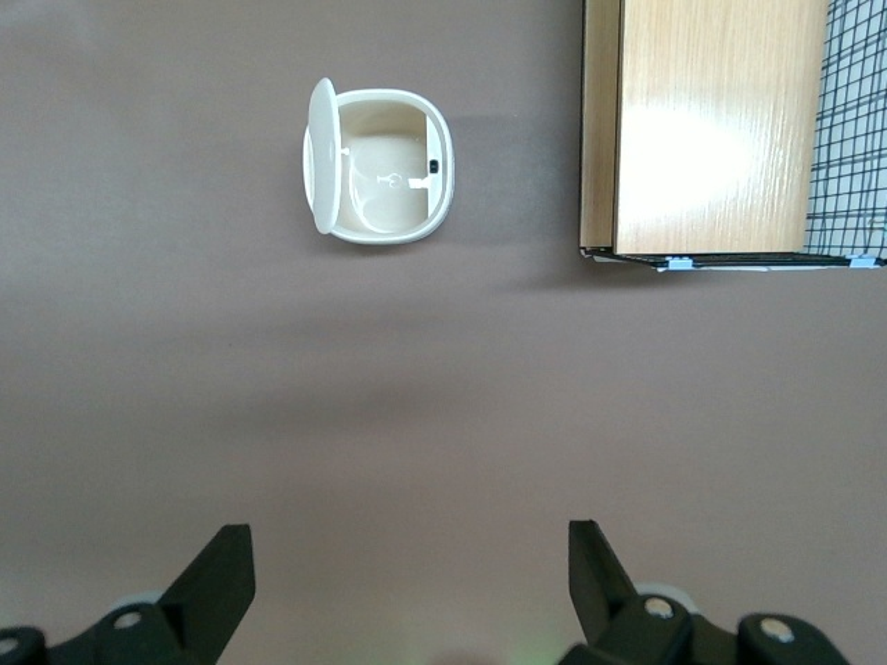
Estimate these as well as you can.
Need the left-right offset of the trash can @ 395,182 wrt the fingertips.
A: 4.3 cm left
B: 4.3 cm right
A: 4.3 cm left
Along the approach direction, how far must the gripper still advance to reach the trash can @ 395,182?
A: 82.2 cm
B: 55.1 cm
C: 36.9 cm
C: 36.9 cm
What vertical jog, in the gripper frame, puts the fingertips in line with the trash can @ 395,182?
A: 15.0 cm up
B: 15.0 cm down
A: 15.0 cm up
